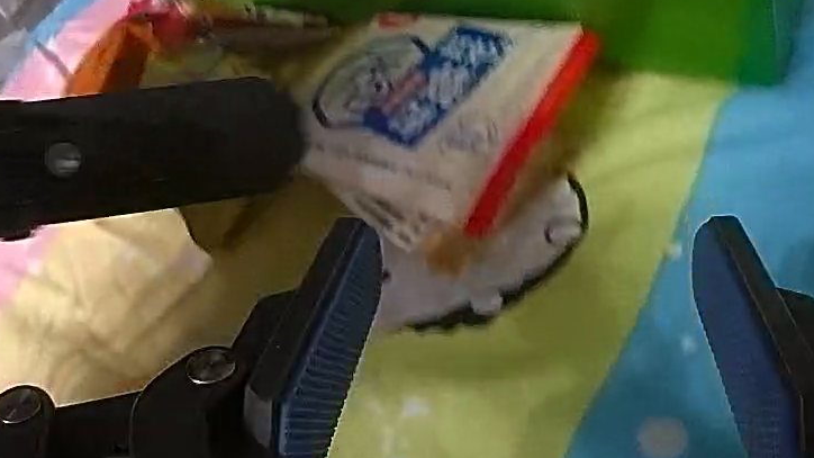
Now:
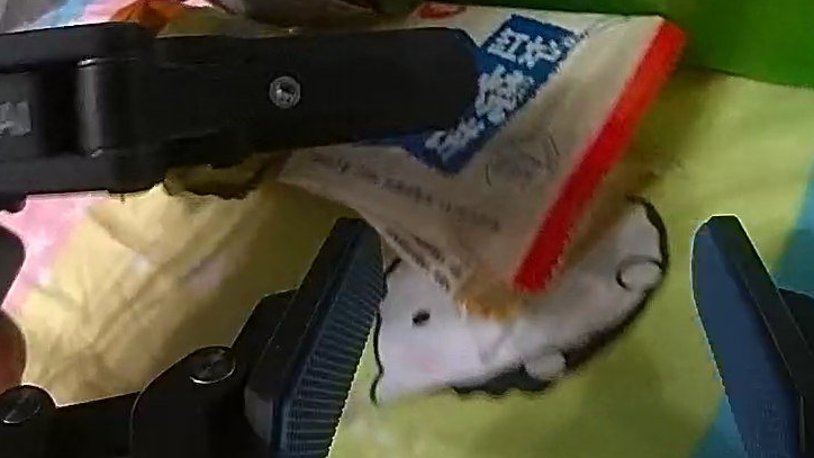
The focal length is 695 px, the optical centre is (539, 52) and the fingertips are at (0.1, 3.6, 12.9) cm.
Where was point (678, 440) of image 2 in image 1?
[598, 361]
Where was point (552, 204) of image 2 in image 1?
[491, 176]
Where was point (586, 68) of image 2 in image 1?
[519, 65]
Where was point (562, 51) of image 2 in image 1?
[500, 52]
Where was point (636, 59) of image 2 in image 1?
[560, 59]
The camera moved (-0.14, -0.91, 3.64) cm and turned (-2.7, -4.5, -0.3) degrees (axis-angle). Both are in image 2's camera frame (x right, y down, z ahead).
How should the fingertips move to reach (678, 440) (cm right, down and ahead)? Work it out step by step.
Same point in image 1: (598, 361)
Lens distortion: too large to triangulate
Depth by eye ≈ 11.8 cm
Right of the camera ≈ 2.7 cm
Down from the camera ≈ 7.5 cm
Offset = (right, down, depth) - fingertips = (2.7, 7.5, 11.8) - (0.1, 3.6, 12.9) = (2.6, 3.9, -1.1) cm
Is that point where the fingertips would close? no
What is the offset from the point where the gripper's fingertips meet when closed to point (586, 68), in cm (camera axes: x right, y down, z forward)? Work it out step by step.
Same point in image 1: (519, 65)
Lens distortion: small
Corrected for the turn = (519, 65) rotated by (2.7, 4.5, 0.3) degrees = (574, 32)
Shift in y = 32 - 68 = -36 px
Pixels from centre = 32 - 52 = -20 px
Depth = (focal length * move down - pixels from centre * move ahead) / shift = (695 * (-0.91) - (-20) * 3.64) / (-36) = (-632.45 - (-72.8)) / (-36) = -559.65 / (-36) = 15.5 cm
Right of the camera = (x - centre x) * depth / focal length = (586 - 539) * 15.5 / 695 = 1.0 cm
Down from the camera = (y - centre y) * depth / focal length = (68 - 52) * 15.5 / 695 = 0.4 cm
Offset = (right, down, depth) - fingertips = (1.0, 0.4, 15.5) - (0.1, 3.6, 12.9) = (0.9, -3.2, 2.6) cm
Is that point where the fingertips would close? no
